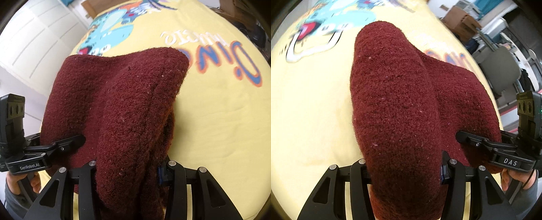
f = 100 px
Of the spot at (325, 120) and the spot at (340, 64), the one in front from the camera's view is the spot at (325, 120).
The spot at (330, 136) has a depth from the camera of 150 mm.
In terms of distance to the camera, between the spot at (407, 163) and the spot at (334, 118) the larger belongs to the spot at (334, 118).
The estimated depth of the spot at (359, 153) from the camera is 164 mm.
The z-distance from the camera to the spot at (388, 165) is 61 mm.
